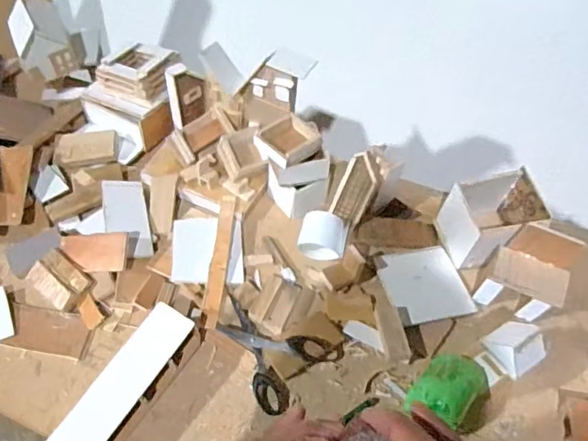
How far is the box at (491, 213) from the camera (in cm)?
61.7
